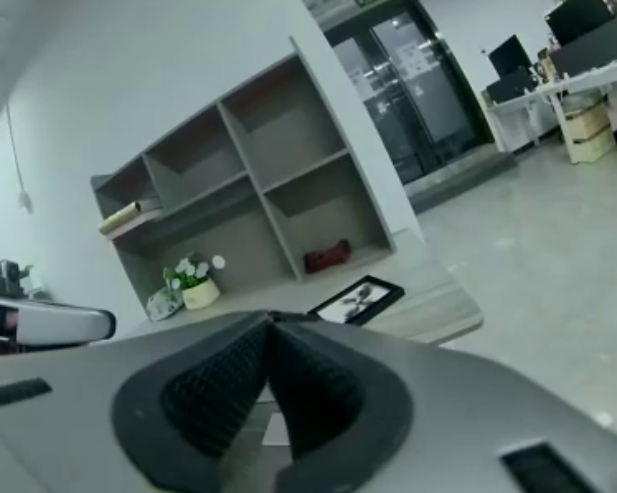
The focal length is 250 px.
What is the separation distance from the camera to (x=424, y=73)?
2.806m

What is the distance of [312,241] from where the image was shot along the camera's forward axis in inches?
30.94

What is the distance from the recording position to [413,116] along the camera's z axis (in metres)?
3.032

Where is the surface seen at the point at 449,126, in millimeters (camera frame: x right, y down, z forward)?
(2034, -1561, 3022)

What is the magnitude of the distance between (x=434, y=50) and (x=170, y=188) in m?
3.903

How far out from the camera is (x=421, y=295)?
42.3cm

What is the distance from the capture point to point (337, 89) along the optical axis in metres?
0.628

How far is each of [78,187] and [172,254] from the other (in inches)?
25.57

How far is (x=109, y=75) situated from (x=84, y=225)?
738 millimetres

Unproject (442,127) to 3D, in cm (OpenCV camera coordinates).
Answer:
(193.3, -154.2, 304.0)

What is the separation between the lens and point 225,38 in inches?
23.53

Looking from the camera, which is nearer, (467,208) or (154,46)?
(154,46)

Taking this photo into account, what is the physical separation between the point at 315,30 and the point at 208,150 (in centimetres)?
52.6

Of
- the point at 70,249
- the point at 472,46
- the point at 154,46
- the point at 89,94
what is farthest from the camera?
the point at 472,46

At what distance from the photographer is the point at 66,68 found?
0.677 meters

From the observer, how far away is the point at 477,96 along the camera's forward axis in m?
2.638

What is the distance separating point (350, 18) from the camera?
2618 mm

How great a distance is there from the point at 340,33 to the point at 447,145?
2.212 m

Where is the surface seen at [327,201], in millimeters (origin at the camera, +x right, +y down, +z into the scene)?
(59, -132, 740)

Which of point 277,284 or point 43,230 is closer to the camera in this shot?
point 277,284

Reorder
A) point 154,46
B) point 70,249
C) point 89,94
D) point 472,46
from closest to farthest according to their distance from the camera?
point 154,46
point 89,94
point 70,249
point 472,46

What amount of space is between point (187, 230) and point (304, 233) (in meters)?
0.436

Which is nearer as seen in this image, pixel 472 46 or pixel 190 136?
pixel 190 136
